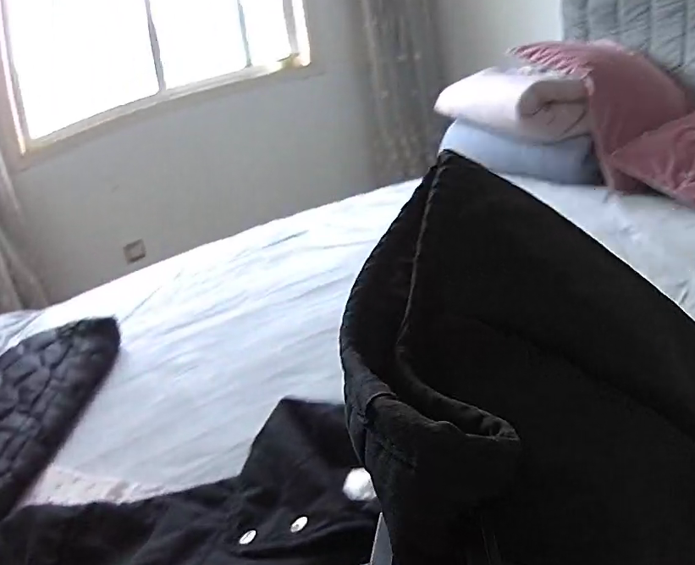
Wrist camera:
- Which one is less deep in the scene, the spot at (637, 169) or the spot at (158, 178)?
- The spot at (637, 169)
- How far away does the spot at (35, 80) sit from the point where this was shot in m?
- 1.91 m
- Which sits in front relative to the camera, the spot at (248, 2) or the spot at (326, 536)?
- The spot at (326, 536)
